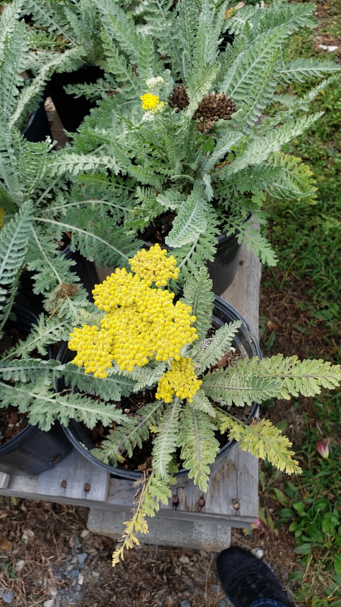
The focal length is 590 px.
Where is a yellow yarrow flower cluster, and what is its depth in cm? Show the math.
Pixel: (134, 320)
Endpoints: (85, 371), (177, 269)
Span in the image = sqrt((177 - 85)**2 + (371 - 269)**2) = 137 px
True span ~ 15.8 cm
Distance from the camera = focal length * true span / span in the image = 590 * 15.8 / 137 = 68.0 cm
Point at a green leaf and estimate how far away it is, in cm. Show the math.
Pixel: (197, 444)
Endpoints: (190, 405), (202, 490)
Span in the image = sqrt((202 - 190)**2 + (490 - 405)**2) = 86 px
True span ~ 10.8 cm
Distance from the camera = focal length * true span / span in the image = 590 * 10.8 / 86 = 74.1 cm
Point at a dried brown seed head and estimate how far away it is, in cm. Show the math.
Pixel: (215, 107)
Endpoints: (194, 112), (235, 104)
Span in the image = sqrt((235 - 194)**2 + (112 - 104)**2) = 42 px
True span ~ 6.0 cm
Distance from the camera = focal length * true span / span in the image = 590 * 6.0 / 42 = 84.3 cm
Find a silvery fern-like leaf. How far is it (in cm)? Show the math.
Pixel: (268, 143)
Endpoints: (219, 175), (321, 111)
Span in the image = sqrt((321 - 219)**2 + (175 - 111)**2) = 120 px
True span ~ 16.4 cm
Distance from the camera = focal length * true span / span in the image = 590 * 16.4 / 120 = 80.6 cm
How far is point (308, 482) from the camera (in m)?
1.161
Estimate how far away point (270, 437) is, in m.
0.739
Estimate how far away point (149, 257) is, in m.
0.717
